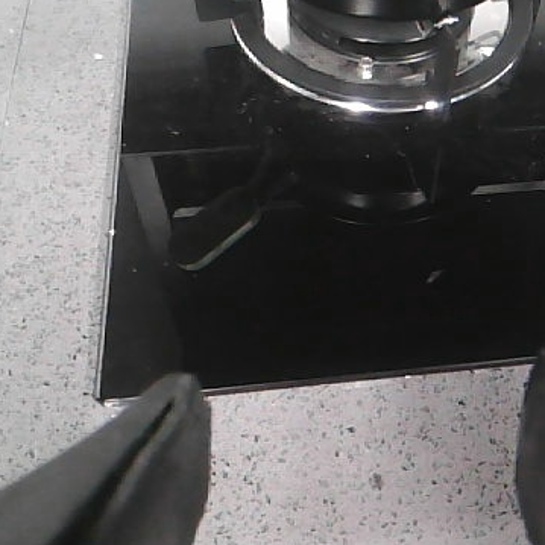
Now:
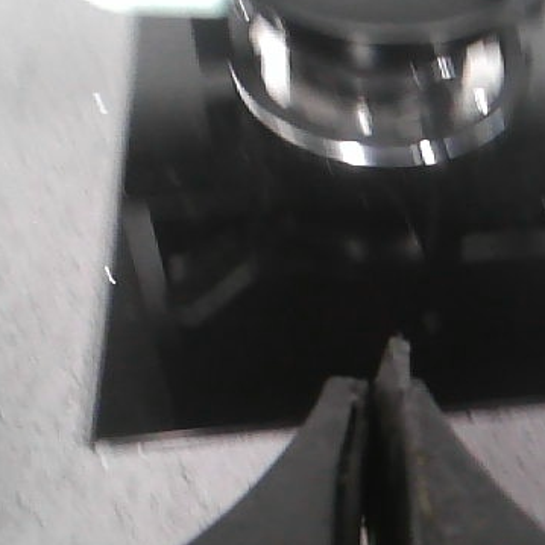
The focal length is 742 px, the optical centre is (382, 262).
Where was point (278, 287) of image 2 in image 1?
[280, 242]
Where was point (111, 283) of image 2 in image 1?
[112, 234]
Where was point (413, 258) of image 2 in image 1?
[416, 206]
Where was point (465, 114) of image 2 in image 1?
[467, 59]
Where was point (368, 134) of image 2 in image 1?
[369, 84]
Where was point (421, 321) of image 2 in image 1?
[422, 275]
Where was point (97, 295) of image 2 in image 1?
[99, 248]
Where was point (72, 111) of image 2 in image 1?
[70, 62]
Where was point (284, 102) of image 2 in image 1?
[284, 52]
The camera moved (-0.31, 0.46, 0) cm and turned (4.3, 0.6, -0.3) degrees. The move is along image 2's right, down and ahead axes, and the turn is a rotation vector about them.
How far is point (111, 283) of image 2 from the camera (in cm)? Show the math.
In image 1: (112, 234)
Lens distortion: small
Corrected for the turn = (112, 234) rotated by (-4.3, -0.6, 0.3) degrees = (103, 288)
Shift in x = 103 − 111 = -8 px, too small to triangulate
Depth by eye ≈ 34.8 cm
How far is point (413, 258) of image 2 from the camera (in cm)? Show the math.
In image 1: (416, 206)
Lens distortion: small
Corrected for the turn = (416, 206) rotated by (-4.3, -0.6, 0.3) degrees = (408, 262)
Shift in x = 408 − 413 = -5 px, too small to triangulate
Depth by eye ≈ 36.7 cm
